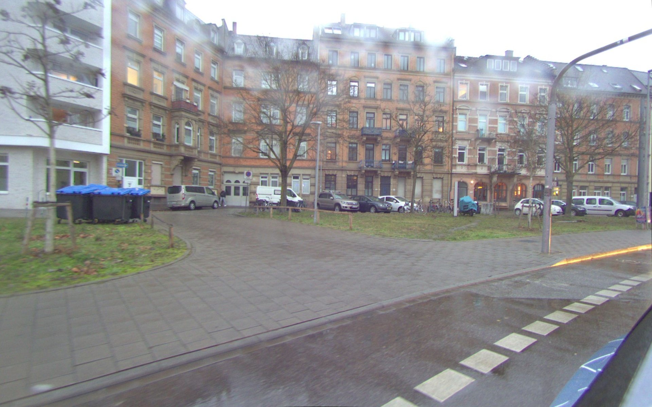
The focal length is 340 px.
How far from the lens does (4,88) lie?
5.25 m

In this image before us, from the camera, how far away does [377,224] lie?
15608 mm

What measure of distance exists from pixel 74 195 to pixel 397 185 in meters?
31.7

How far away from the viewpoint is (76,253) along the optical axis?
6.86 meters

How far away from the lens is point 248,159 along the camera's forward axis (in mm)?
36909

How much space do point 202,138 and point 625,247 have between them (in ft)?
106

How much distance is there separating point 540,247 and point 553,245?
3.77ft

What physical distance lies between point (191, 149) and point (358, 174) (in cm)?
1786

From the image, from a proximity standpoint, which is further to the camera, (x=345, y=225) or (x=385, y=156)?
(x=385, y=156)

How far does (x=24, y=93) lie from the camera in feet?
19.9

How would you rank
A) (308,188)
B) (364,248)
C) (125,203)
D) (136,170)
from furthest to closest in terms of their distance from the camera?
(308,188), (136,170), (125,203), (364,248)

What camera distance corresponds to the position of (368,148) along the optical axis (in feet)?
127

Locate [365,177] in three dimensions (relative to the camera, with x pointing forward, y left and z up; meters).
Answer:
(43.55, -5.68, 2.73)

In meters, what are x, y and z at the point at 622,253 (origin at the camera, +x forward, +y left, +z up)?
(11.12, -9.93, -1.71)

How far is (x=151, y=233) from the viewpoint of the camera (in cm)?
1087

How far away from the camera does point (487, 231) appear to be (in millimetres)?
14226

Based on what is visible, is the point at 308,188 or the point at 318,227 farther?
the point at 308,188

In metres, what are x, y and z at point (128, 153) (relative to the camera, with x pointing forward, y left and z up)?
(25.88, 14.81, 3.39)

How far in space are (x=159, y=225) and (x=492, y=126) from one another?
3872cm

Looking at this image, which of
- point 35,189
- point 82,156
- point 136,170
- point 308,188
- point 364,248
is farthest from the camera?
point 308,188

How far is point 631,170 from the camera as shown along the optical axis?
42724 mm

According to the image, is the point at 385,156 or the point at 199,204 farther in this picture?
the point at 385,156

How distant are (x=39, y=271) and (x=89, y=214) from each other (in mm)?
9151
